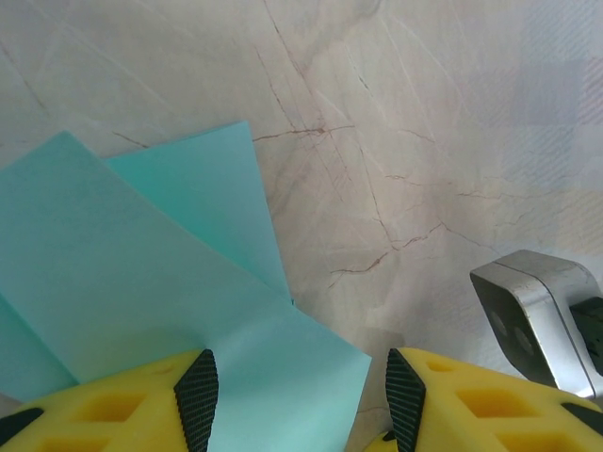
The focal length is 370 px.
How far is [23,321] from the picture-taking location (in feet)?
0.22

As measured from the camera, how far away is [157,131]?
7.6 cm

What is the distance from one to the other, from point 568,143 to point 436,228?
0.18m

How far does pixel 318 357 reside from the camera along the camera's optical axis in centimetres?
12.1

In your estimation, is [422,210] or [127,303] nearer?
[127,303]

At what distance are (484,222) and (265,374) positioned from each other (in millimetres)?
142

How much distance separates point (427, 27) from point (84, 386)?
0.481 feet

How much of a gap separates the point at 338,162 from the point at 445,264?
0.285 feet

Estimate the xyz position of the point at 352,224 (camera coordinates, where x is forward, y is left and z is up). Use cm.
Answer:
(12.2, -1.9, 0.1)

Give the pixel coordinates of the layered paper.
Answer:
(141,282)

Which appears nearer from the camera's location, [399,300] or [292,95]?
[292,95]

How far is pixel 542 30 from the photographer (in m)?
0.20

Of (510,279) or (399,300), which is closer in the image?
(510,279)

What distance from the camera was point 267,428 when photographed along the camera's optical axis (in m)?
0.11

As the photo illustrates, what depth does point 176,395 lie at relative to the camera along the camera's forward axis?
67 mm

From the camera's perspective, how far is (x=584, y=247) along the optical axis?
1.138 ft

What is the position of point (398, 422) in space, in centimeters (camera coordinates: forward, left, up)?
(8.5, -2.4, -4.5)

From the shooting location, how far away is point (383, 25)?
0.12 metres
